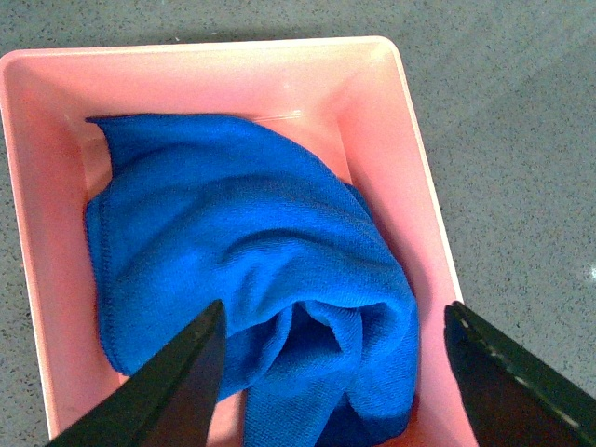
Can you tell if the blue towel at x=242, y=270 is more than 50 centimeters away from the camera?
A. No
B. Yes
A.
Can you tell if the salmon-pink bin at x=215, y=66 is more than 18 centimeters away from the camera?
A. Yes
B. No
A.
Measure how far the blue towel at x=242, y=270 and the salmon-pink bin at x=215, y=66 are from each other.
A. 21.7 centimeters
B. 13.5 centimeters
B.
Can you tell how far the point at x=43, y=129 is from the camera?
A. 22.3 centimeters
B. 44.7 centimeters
A.
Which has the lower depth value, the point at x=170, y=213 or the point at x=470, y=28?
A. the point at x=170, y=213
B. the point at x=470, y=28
A.
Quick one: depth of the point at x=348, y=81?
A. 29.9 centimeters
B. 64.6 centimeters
A.
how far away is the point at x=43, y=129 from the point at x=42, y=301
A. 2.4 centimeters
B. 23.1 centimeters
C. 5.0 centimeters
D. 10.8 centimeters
D.
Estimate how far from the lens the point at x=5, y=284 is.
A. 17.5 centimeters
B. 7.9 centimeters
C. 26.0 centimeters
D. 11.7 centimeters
C.
